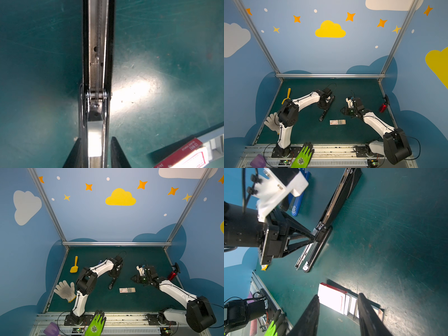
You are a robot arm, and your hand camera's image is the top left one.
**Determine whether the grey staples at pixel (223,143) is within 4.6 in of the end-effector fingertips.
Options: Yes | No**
No

